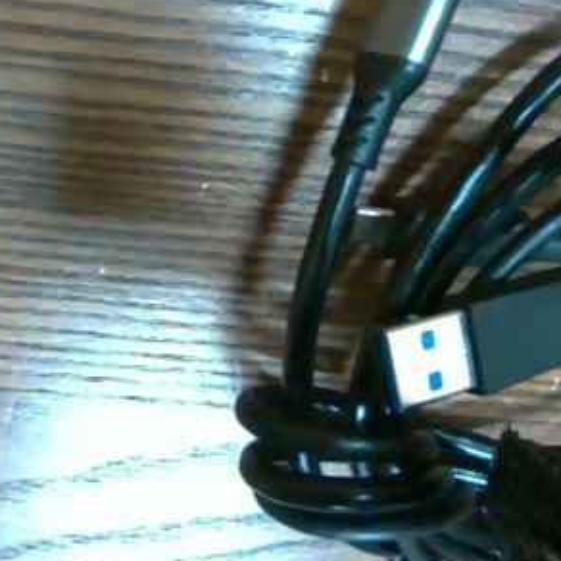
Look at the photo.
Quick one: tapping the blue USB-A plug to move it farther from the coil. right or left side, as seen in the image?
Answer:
left
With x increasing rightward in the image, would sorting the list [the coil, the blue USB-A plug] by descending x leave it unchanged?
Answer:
no
